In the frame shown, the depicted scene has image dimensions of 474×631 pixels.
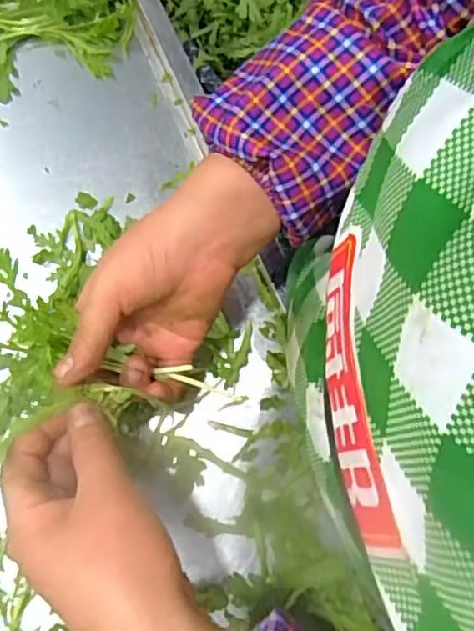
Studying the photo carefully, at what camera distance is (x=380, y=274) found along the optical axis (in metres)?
0.243

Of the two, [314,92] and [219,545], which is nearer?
[314,92]

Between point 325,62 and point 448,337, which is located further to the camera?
point 325,62

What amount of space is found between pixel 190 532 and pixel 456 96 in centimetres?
33.1

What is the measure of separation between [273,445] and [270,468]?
14 mm

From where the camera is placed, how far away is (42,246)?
0.474 m

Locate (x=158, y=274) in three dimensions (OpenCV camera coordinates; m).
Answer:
(-0.042, -0.022, 0.327)

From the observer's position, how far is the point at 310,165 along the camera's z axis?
31.6cm

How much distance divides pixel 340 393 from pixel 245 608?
210mm

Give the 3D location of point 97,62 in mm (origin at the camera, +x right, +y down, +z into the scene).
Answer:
(-121, -221, 506)

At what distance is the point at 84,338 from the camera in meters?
0.324

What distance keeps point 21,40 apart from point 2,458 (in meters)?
0.378

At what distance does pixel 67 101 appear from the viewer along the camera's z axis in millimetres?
502

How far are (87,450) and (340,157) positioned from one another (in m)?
0.197

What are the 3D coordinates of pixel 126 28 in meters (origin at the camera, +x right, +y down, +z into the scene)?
(-0.097, -0.254, 0.512)

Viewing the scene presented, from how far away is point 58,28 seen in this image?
50.1 centimetres

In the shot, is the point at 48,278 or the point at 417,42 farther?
the point at 48,278

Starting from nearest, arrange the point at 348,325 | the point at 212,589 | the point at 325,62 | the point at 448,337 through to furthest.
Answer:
the point at 448,337
the point at 348,325
the point at 325,62
the point at 212,589

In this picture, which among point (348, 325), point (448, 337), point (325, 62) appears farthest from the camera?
point (325, 62)

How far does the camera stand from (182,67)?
495mm

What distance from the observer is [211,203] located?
1.082 feet

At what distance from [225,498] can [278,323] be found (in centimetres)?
12.4

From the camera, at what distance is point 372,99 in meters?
0.318
